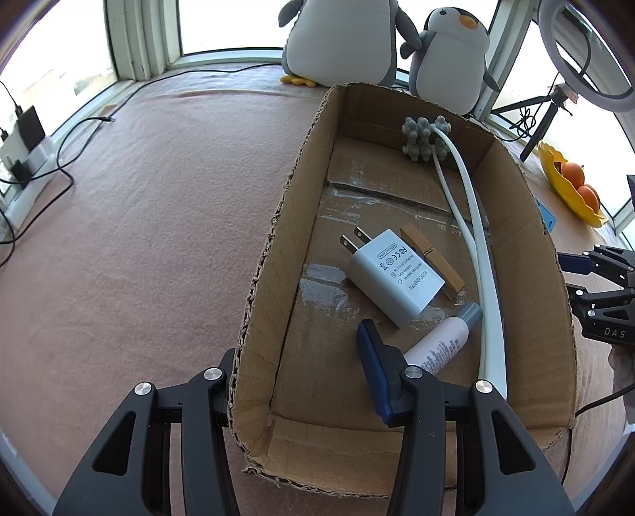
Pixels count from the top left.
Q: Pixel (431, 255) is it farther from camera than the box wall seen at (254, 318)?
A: Yes.
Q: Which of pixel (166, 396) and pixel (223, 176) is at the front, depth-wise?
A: pixel (166, 396)
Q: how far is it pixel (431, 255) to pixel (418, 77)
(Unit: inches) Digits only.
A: 13.2
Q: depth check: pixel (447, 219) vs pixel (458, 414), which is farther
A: pixel (447, 219)
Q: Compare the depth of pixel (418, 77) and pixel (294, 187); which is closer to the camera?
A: pixel (294, 187)
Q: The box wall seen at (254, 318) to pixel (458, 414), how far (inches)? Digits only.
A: 3.1
